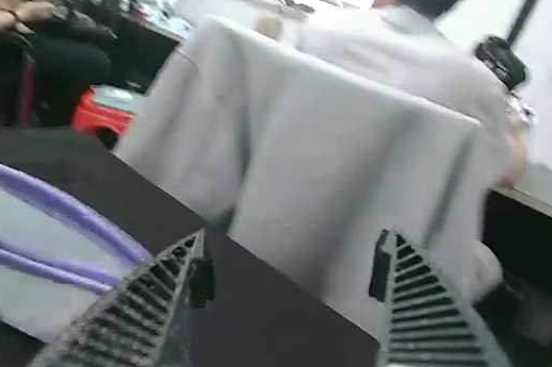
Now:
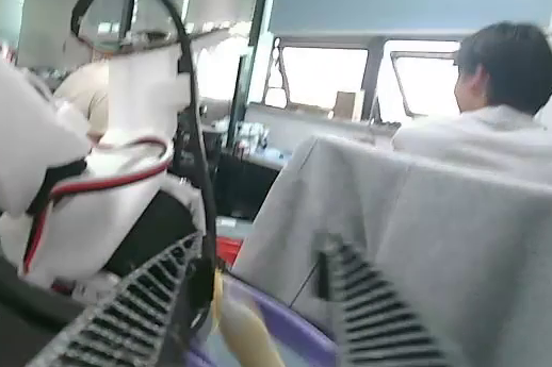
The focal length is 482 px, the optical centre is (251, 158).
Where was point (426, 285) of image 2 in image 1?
[299, 180]
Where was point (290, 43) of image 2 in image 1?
out of view
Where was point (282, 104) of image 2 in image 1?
out of view
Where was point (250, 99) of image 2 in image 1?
out of view
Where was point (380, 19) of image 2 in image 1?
out of view
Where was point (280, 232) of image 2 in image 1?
[168, 118]
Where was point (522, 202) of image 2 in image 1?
[395, 112]
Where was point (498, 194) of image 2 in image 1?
[375, 102]
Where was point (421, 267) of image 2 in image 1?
[297, 164]
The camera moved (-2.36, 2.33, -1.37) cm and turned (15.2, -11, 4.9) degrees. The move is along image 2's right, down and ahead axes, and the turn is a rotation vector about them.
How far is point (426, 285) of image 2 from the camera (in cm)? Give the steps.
In image 1: (299, 180)
Lens distortion: small
Corrected for the turn = (299, 180) rotated by (-15.2, 11, -4.9) degrees = (409, 308)
Disparity in y = 308 - 285 = 23 px
Pixels from centre = 308 - 158 = 150 px
Depth = (focal length * move down - pixels from centre * move ahead) / disparity = (482 * 2.33 - 150 * (-1.37)) / 23 = (1123.06 - (-205.5)) / 23 = 1328.56 / 23 = 57.8 cm
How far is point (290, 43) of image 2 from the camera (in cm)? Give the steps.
In image 1: out of view, so can't triangulate
Depth by eye ≈ 278.5 cm
